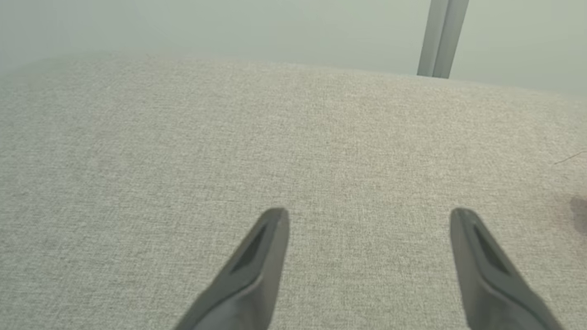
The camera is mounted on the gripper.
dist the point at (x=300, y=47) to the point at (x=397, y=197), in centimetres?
around 59.3 centimetres
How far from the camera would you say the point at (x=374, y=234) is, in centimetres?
around 23.4 centimetres
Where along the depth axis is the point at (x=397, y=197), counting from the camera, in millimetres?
around 262 millimetres
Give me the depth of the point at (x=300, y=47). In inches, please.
around 31.4 inches
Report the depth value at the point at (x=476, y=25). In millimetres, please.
around 743 millimetres
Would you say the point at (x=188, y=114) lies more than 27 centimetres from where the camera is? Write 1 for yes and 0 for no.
1
